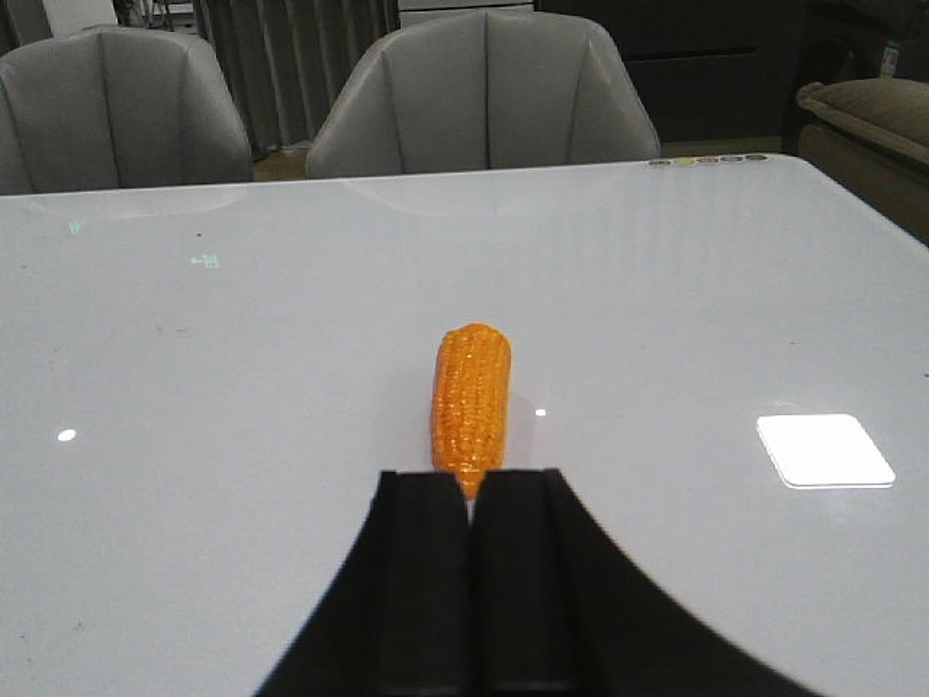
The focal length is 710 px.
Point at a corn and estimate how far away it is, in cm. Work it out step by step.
Pixel: (472, 366)
Edges: (433, 409), (506, 413)
Span in pixels = sqrt((506 - 433)^2 + (413 - 409)^2) = 73 px
Physical span ≈ 3.9 cm
Depth = focal length * physical span / span in pixels = 710 * 3.9 / 73 = 37.9 cm
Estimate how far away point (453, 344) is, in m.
0.43
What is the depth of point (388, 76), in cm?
104.6
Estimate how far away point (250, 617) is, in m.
0.32
